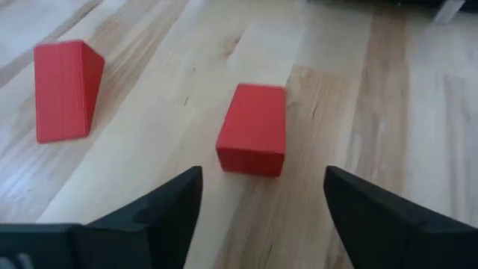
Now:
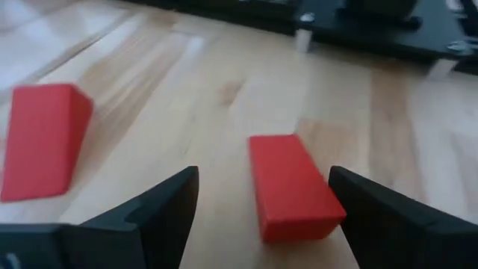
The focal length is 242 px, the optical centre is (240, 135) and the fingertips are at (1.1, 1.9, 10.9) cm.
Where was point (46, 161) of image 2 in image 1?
[69, 110]
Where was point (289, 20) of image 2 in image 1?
out of view
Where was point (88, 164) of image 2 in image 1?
[103, 113]
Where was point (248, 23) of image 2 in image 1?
out of view
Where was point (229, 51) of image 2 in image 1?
[230, 4]
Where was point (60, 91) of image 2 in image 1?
[73, 48]
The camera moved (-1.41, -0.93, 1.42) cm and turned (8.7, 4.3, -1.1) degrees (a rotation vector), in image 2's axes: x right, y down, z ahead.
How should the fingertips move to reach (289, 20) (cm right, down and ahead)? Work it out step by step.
Same point in image 1: out of view, so can't triangulate
Depth by eye ~ 21.9 cm
Right of the camera = (x - centre x) * depth / focal length = (289 - 240) * 21.9 / 242 = 4.4 cm
Down from the camera = (y - centre y) * depth / focal length = (20 - 135) * 21.9 / 242 = -10.4 cm
Offset = (right, down, depth) - fingertips = (4.4, -10.4, 21.9) - (1.1, 1.9, 10.9) = (3.3, -12.3, 11.0) cm
Would the fingertips close on that exact spot? no
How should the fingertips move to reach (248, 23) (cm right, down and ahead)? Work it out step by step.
Same point in image 1: out of view, so can't triangulate
Depth by eye ~ 23.6 cm
Right of the camera = (x - centre x) * depth / focal length = (248 - 240) * 23.6 / 242 = 0.8 cm
Down from the camera = (y - centre y) * depth / focal length = (23 - 135) * 23.6 / 242 = -10.9 cm
Offset = (right, down, depth) - fingertips = (0.8, -10.9, 23.6) - (1.1, 1.9, 10.9) = (-0.3, -12.8, 12.7) cm
Would the fingertips close on that exact spot? no
